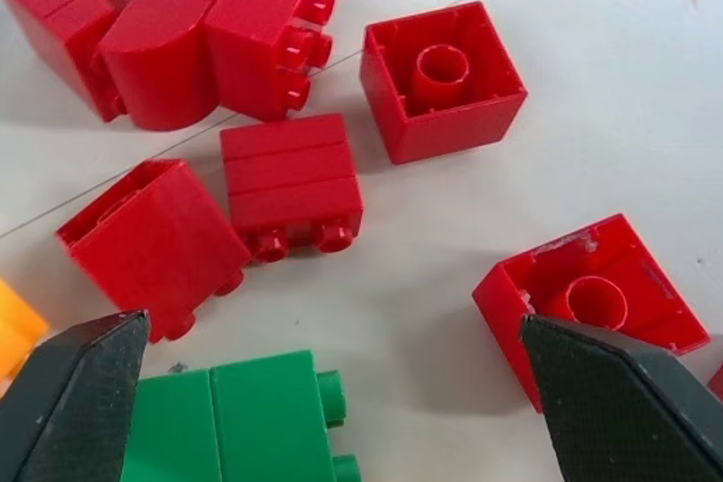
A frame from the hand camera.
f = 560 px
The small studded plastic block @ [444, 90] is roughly 3.6 centimeters across.
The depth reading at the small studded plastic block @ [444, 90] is 13.6 centimeters.
